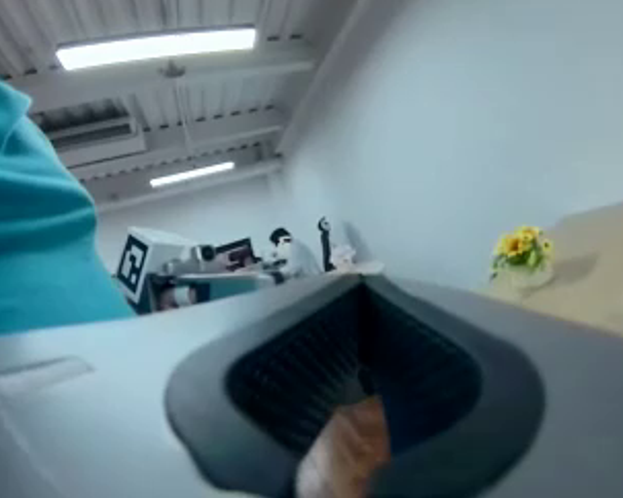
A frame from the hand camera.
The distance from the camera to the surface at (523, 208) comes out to 140cm.
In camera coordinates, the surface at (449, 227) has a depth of 202cm.
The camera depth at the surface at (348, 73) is 239cm.
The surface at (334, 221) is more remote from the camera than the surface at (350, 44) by 175cm.
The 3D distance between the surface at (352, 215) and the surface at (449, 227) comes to 143cm.
